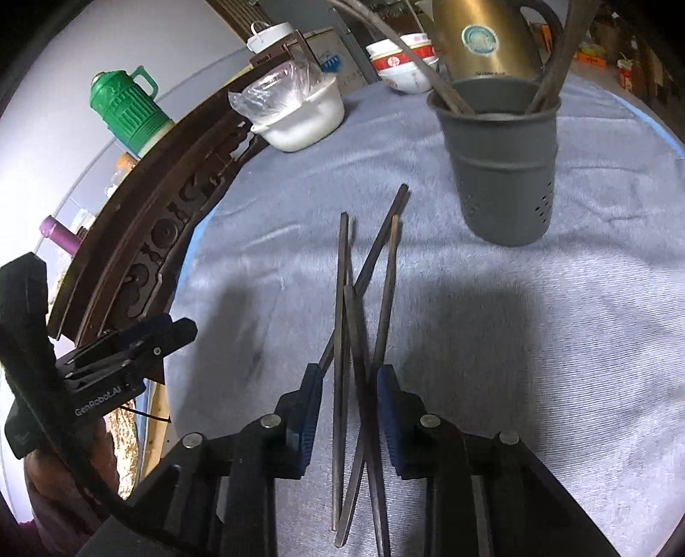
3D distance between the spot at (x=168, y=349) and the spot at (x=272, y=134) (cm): 39
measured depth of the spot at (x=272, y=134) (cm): 37
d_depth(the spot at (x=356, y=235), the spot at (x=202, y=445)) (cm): 17
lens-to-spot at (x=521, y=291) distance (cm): 14
